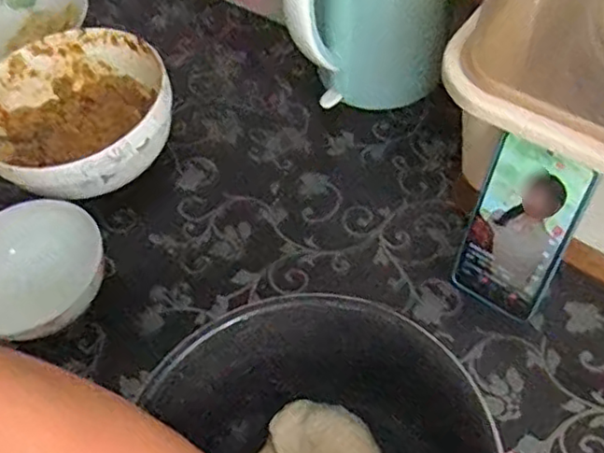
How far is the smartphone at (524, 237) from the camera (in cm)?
52.8
